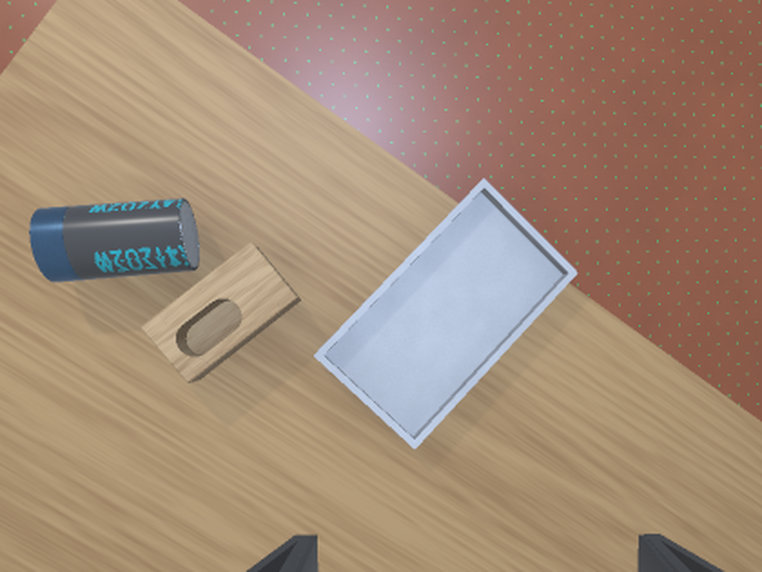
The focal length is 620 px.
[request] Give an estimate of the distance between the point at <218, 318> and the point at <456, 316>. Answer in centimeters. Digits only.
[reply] 11.6
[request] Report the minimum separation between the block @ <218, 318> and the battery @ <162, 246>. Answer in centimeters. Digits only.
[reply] 0.7
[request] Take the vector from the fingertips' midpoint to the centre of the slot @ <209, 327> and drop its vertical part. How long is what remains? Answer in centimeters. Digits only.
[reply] 11.1
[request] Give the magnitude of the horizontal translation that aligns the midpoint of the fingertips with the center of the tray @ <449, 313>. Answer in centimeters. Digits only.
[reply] 6.6
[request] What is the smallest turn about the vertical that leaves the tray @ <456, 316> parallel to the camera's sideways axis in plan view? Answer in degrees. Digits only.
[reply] 46
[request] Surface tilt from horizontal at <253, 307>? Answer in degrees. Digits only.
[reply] 0
